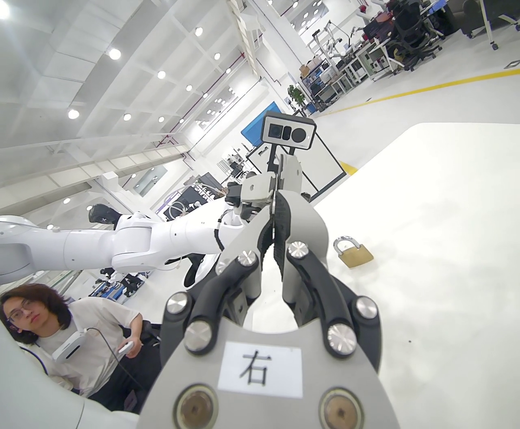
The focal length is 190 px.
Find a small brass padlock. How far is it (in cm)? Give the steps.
Pixel: (352, 253)
Opposite edges: (341, 261), (360, 243)
Span in the image = sqrt((360 - 341)**2 + (261 - 243)**2) = 26 px
True span ~ 4.3 cm
Depth = focal length * true span / span in the image = 190 * 4.3 / 26 = 31.4 cm
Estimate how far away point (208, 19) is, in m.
3.595
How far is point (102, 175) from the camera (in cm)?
426.3
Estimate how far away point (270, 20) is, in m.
4.019
